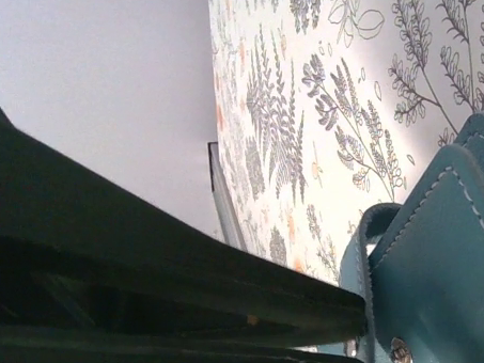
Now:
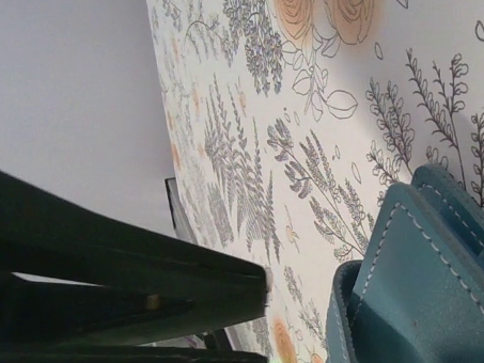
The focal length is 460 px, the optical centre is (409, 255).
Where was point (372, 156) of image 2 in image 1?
[393, 69]
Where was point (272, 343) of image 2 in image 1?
hidden
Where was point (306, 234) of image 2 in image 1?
[329, 166]
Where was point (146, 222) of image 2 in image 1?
[187, 186]
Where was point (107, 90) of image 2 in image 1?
[162, 50]
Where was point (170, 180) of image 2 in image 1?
[213, 144]
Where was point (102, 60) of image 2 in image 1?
[160, 20]
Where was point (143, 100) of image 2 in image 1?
[195, 63]
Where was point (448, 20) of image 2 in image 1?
out of view
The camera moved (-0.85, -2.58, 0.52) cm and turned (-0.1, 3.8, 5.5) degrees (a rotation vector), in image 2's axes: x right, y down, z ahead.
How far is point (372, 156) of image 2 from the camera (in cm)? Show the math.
In image 1: (393, 69)
Lens distortion: small
With the camera's turn undone = (393, 69) rotated by (0.1, -3.8, -5.5) degrees = (344, 71)
Shift in y = 71 - 156 = -85 px
Pixels from centre = 71 - 255 = -184 px
Depth = (focal length * move down - pixels from centre * move ahead) / shift = (460 * (-2.58) - (-184) * 0.52) / (-85) = (-1186.8 - (-95.68)) / (-85) = -1091.12 / (-85) = 12.8 cm
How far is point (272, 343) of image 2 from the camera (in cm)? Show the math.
In image 1: hidden, so can't triangulate
Estimated depth ~ 29.4 cm
